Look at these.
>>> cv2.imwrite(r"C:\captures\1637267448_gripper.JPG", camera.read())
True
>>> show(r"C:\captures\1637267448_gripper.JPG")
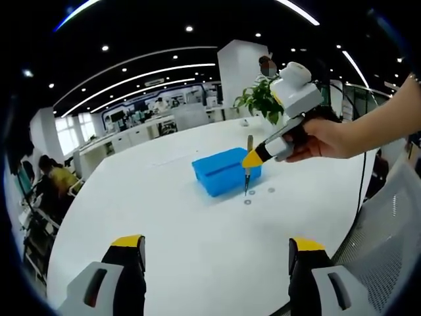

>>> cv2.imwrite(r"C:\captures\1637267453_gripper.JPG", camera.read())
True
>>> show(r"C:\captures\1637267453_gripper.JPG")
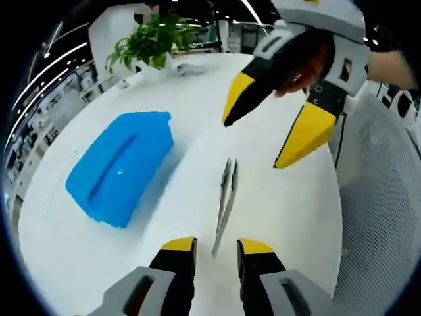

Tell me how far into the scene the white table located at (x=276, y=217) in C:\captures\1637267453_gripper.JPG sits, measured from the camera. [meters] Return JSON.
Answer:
{"value_m": 0.143}
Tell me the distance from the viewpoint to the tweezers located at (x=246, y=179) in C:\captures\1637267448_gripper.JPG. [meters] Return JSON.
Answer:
{"value_m": 0.268}
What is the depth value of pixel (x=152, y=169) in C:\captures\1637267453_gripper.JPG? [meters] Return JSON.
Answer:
{"value_m": 0.172}
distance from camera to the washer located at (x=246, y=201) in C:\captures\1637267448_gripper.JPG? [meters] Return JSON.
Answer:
{"value_m": 0.302}
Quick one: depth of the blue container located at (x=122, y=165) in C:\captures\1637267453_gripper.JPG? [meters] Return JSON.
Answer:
{"value_m": 0.190}
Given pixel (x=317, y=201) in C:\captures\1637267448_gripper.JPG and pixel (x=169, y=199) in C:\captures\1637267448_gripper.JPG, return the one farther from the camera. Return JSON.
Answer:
{"value": "pixel (x=169, y=199) in C:\\captures\\1637267448_gripper.JPG"}
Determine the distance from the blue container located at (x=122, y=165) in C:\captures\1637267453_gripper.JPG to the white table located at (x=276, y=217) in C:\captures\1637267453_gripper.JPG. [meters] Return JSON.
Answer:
{"value_m": 0.238}
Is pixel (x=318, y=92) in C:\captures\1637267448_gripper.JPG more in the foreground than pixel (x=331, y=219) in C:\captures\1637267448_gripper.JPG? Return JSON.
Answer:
{"value": true}
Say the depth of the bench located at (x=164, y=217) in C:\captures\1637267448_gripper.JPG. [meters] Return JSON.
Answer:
{"value_m": 0.286}
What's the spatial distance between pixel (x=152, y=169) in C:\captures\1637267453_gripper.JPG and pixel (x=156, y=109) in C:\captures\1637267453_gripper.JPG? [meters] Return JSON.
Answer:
{"value_m": 0.201}
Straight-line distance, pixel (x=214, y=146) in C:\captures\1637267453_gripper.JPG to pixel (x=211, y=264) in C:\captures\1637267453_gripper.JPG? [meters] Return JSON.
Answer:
{"value_m": 0.161}
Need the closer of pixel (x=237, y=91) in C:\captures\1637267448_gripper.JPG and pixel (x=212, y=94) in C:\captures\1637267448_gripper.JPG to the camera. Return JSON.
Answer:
{"value": "pixel (x=237, y=91) in C:\\captures\\1637267448_gripper.JPG"}
